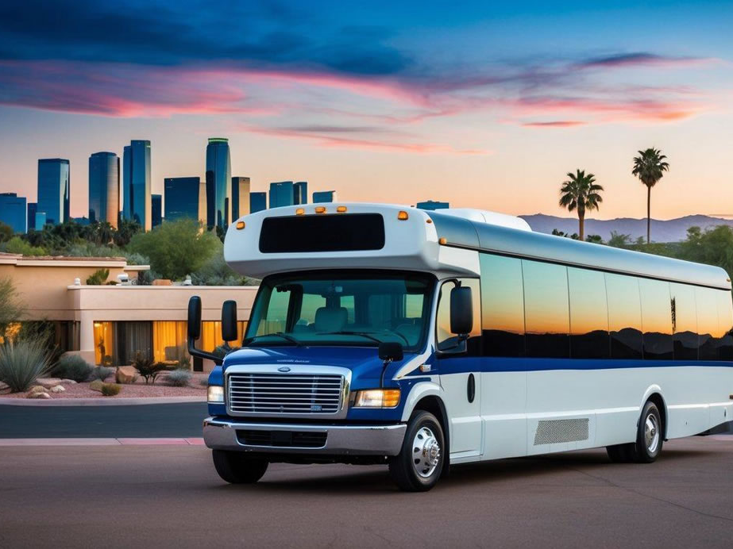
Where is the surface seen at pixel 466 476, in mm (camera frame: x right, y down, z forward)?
(1355, 2737, 17209)

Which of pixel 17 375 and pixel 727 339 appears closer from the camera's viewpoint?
pixel 727 339

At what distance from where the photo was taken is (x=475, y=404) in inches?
607

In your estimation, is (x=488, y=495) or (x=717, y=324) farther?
(x=717, y=324)

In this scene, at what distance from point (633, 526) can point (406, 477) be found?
3.01 metres

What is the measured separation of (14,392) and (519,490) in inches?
1148

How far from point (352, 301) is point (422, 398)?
140 cm

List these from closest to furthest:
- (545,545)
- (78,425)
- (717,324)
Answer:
(545,545) → (717,324) → (78,425)

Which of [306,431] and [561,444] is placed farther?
[561,444]

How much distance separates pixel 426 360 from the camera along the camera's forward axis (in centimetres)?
1431

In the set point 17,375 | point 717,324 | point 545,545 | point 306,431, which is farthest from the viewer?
point 17,375

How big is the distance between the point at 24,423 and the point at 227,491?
16463 mm

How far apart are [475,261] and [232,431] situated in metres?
3.63

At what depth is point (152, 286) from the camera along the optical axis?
61795mm

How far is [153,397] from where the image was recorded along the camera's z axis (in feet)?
129

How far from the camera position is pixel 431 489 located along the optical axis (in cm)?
1457

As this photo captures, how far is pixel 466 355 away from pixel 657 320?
6.82 meters

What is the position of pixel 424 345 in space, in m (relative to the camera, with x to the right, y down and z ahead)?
(0.66, 0.80, 14.36)

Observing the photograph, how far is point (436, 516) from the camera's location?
12121 millimetres

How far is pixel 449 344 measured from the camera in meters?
14.8

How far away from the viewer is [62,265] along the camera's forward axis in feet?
203

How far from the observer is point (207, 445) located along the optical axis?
14.6m

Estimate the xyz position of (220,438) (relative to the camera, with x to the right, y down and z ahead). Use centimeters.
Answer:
(-166, 186, 1442)
